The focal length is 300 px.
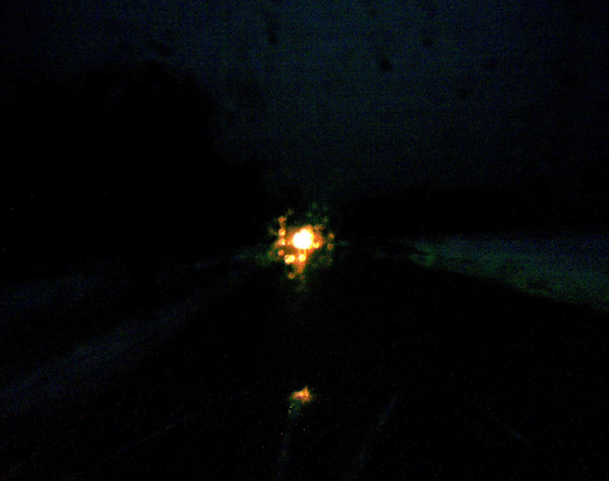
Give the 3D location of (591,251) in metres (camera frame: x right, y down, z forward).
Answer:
(14.90, 0.56, 15.75)

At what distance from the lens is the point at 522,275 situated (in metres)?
12.0

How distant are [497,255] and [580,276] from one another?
694 cm

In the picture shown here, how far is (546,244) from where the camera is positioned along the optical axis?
2101cm

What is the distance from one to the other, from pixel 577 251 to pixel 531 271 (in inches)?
272

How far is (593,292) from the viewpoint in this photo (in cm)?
883

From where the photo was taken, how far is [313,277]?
11.8 metres

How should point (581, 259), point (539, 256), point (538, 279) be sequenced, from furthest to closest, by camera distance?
point (539, 256), point (581, 259), point (538, 279)

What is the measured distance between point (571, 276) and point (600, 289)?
7.60 ft

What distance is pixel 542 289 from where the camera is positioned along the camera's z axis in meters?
10.3

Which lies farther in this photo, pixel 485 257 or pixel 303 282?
pixel 485 257

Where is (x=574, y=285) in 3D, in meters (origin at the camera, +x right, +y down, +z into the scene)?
(8.61, 1.44, 9.64)

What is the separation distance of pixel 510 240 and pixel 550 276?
17.2 metres

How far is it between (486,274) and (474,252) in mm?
7059

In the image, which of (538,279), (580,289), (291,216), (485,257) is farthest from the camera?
(291,216)

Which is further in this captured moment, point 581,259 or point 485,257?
point 485,257

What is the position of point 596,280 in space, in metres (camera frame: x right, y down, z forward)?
(9.72, 1.31, 10.08)

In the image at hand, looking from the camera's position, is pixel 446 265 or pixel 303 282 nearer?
pixel 303 282

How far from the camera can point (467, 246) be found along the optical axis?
23.8 meters

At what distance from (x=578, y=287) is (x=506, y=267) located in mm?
5118

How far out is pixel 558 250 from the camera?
651 inches

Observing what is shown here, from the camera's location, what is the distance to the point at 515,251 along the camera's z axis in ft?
58.2

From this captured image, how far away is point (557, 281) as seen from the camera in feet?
34.2
